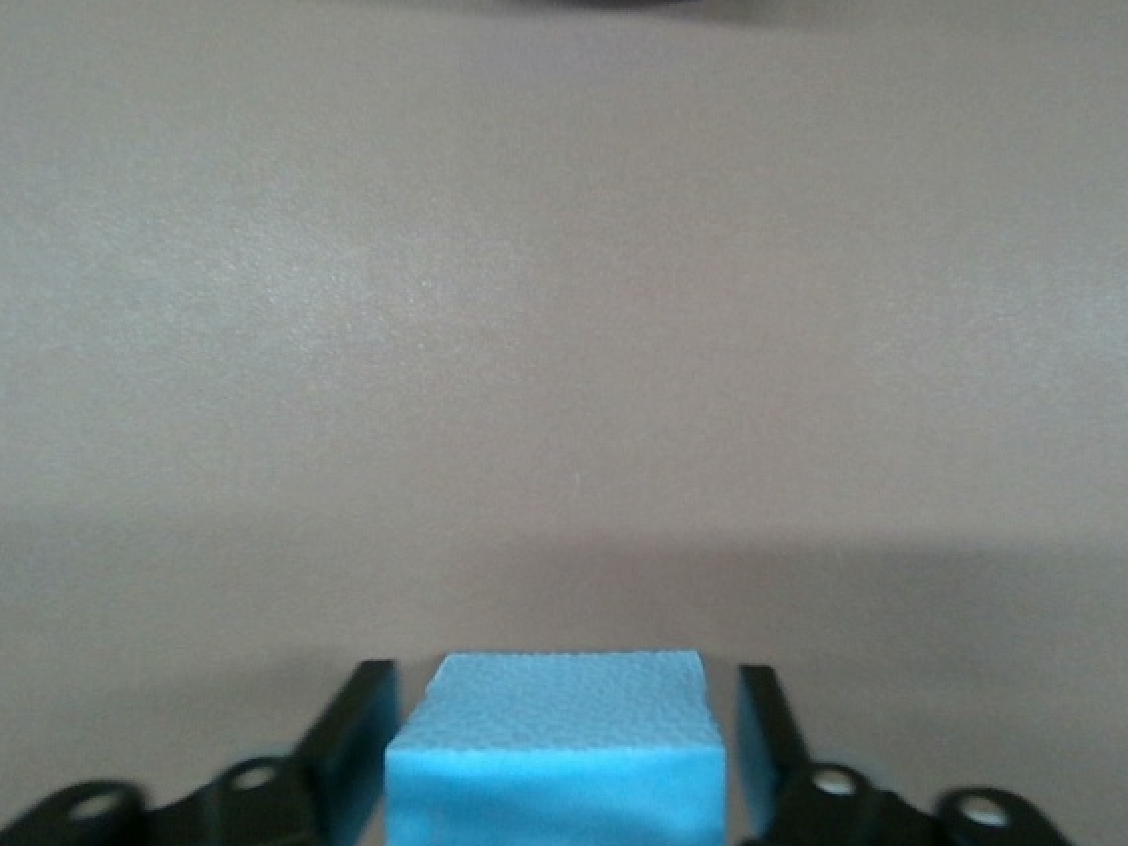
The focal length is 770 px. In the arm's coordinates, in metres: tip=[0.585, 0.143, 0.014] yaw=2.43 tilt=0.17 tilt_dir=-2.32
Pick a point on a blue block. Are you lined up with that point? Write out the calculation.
Blue block: at (545, 771)
Where the gripper would land: (572, 697)
Offset right in the picture ≈ -0.001 m
Offset up in the picture ≈ 0.000 m
Picture right, in the arm's axes = (cos(yaw), sin(yaw)) = (cos(2.43), sin(2.43)) = (-0.757, 0.653)
Picture up, in the arm's axes = (-sin(yaw), cos(yaw)) = (-0.653, -0.757)
Move = offset right × picture right + offset up × picture up = -0.001 × (-0.757, 0.653) + 0.000 × (-0.653, -0.757) = (0.001, -0.001) m
New position = tip + move = (0.585, 0.143) + (0.001, -0.001) = (0.586, 0.142) m
Distance to move = √(0.001² + (-0.001)²) = 0.001 m
Lined up (within 0.02 m)? 0.001 < 0.02, so yes
